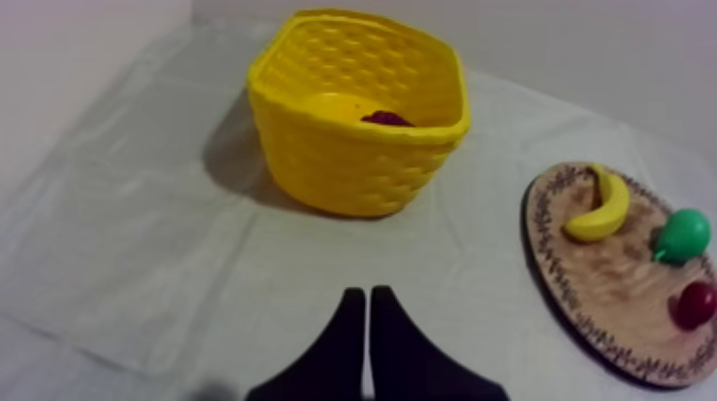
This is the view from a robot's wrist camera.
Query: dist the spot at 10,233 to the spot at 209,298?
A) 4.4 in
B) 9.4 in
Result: B
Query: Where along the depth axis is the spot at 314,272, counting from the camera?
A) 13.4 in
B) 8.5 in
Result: A
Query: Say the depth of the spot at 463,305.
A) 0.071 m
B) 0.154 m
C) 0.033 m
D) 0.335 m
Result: D
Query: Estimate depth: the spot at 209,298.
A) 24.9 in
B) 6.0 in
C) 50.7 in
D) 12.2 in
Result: D
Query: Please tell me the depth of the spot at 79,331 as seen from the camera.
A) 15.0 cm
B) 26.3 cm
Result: B
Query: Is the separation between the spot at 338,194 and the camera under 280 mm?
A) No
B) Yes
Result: A
